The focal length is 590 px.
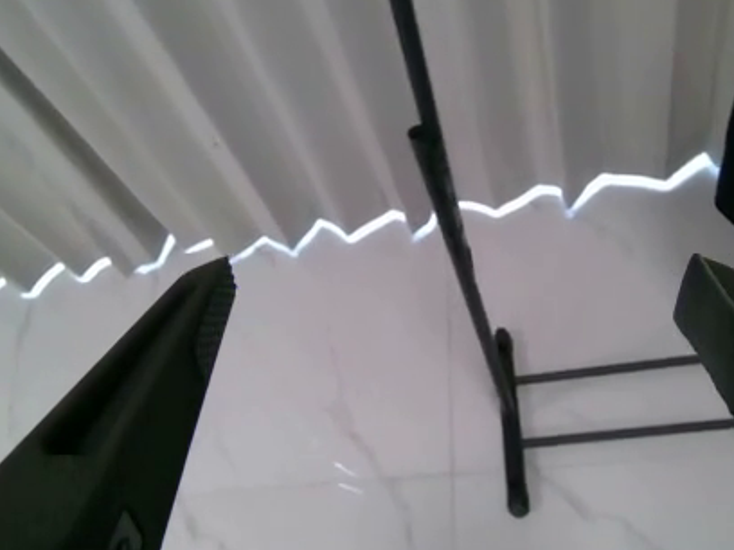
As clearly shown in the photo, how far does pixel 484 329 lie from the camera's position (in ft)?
3.015

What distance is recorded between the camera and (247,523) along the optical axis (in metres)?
1.227

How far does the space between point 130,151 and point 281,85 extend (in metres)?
0.429

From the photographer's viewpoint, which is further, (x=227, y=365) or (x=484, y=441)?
(x=227, y=365)

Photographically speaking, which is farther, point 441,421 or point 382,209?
point 382,209

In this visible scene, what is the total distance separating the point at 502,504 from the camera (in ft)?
3.591

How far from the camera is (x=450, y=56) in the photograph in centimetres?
118.2

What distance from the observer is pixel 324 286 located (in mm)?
1529

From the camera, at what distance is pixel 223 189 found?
1505mm

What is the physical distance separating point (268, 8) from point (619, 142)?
830 mm

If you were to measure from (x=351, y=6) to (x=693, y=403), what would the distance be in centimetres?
101.5

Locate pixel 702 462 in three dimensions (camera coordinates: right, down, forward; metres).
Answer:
(0.624, 0.350, 1.023)

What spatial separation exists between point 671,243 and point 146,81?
121.6cm

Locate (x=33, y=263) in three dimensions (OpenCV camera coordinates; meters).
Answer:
(-0.995, -0.033, 1.809)

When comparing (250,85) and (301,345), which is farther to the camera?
(301,345)

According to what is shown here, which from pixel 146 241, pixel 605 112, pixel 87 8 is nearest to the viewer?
pixel 87 8

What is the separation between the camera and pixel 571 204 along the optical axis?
143.9cm

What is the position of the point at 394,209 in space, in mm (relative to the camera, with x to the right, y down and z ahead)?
(77, -173, 1559)

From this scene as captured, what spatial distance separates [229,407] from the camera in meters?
1.412

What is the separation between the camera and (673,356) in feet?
3.808

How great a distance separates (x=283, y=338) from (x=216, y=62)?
65.7 cm

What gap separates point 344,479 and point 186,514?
1.180 ft

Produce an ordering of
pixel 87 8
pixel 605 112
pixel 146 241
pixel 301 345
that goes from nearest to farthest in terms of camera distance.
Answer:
1. pixel 87 8
2. pixel 605 112
3. pixel 301 345
4. pixel 146 241
